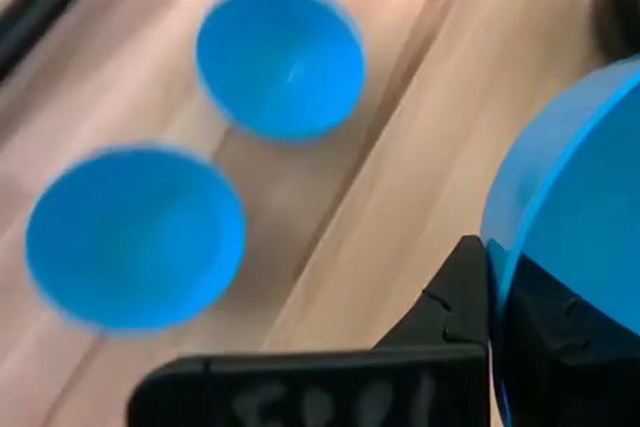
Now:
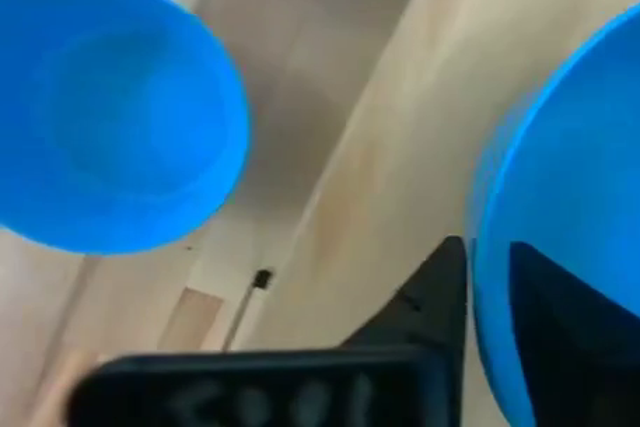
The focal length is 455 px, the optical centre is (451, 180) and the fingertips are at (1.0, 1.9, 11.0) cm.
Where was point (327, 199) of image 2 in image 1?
[312, 273]
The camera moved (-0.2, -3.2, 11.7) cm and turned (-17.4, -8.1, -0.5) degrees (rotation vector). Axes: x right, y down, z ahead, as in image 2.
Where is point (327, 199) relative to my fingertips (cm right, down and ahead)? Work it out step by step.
Same point in image 1: (312, 273)
Lens distortion: small
Corrected for the turn = (312, 273) rotated by (17.4, 8.1, 0.5) degrees = (382, 132)
Shift in y = 132 - 199 = -67 px
Pixels from centre = 132 - 180 = -48 px
Depth = (focal length · move down - pixels from centre · move ahead) / shift = (455 · (-3.2) - (-48) · 11.7) / (-67) = (-1456 - (-561.6)) / (-67) = -894.4 / (-67) = 13.3 cm
Right of the camera = (x - centre x) · depth / focal length = (327 - 451) · 13.3 / 455 = -3.6 cm
Down from the camera = (y - centre y) · depth / focal length = (199 - 180) · 13.3 / 455 = 0.6 cm
Offset = (right, down, depth) - fingertips = (-3.6, 0.6, 13.3) - (1.0, 1.9, 11.0) = (-4.6, -1.3, 2.3) cm
Would closing now pinch that exact spot? no
